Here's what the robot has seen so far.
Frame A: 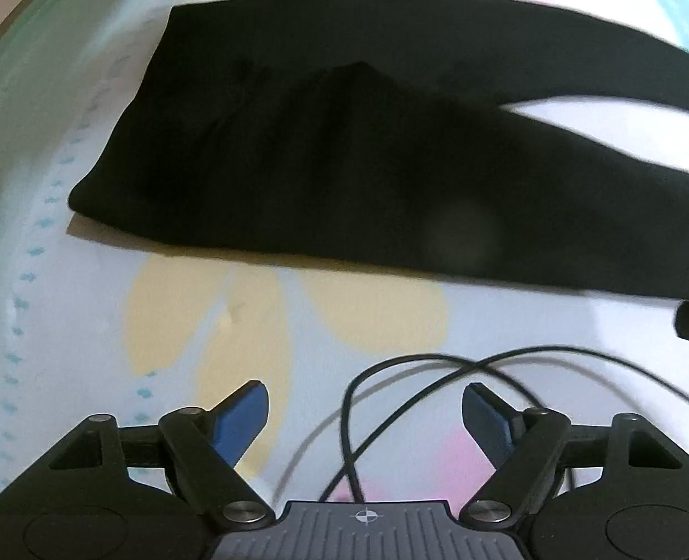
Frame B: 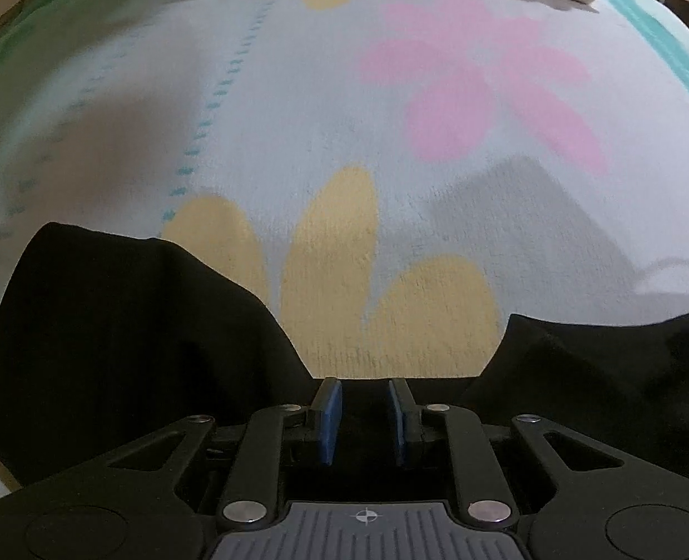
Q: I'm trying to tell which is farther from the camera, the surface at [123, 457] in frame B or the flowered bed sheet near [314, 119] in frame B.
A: the flowered bed sheet near [314, 119] in frame B
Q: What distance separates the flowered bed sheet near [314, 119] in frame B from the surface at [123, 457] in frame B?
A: 0.294 m
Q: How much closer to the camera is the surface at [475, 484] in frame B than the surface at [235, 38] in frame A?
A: 0.270 m
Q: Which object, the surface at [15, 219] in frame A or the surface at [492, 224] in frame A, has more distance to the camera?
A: the surface at [15, 219] in frame A
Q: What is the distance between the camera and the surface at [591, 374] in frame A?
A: 0.232 m
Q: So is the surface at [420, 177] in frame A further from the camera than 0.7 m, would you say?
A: no
